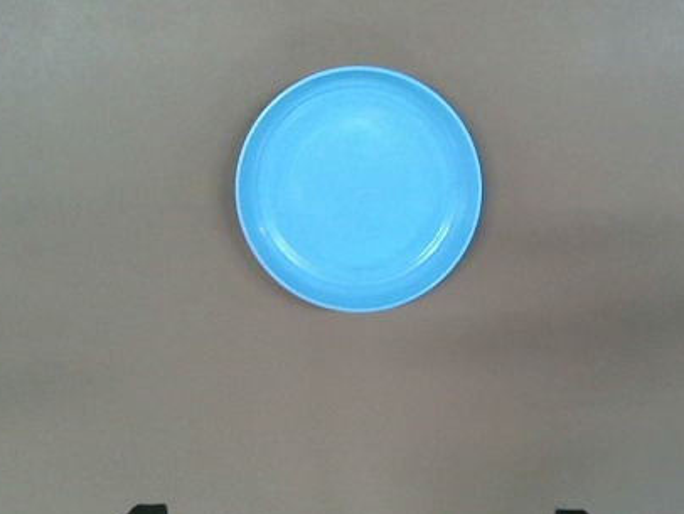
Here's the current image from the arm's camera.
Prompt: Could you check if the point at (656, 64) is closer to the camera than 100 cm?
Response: yes

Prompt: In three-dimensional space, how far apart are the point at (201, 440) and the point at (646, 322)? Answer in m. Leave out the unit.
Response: 0.426

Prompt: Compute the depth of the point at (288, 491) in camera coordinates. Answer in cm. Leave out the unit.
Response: 62.0

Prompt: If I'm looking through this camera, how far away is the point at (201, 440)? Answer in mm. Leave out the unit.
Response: 606

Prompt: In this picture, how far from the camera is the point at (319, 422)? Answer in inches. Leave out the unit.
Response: 23.7

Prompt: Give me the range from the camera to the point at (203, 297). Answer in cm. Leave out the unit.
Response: 57.3

